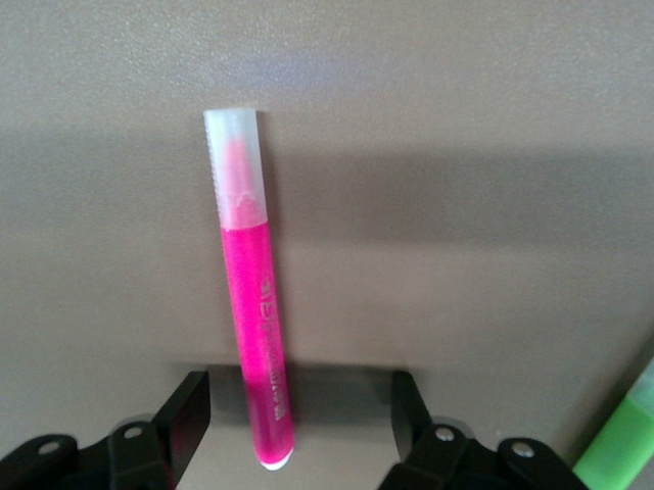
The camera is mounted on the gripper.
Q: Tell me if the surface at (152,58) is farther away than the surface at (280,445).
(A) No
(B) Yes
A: A
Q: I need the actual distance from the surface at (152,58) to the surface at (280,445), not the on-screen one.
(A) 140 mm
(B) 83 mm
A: A
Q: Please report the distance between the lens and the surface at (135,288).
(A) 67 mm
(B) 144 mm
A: B
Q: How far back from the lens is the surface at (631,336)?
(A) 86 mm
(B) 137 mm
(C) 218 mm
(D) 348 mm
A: B
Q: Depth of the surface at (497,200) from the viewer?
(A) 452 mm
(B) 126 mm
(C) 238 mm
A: B
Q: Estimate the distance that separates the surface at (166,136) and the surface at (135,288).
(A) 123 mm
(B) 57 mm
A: B
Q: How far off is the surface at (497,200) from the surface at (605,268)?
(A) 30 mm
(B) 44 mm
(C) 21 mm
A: B
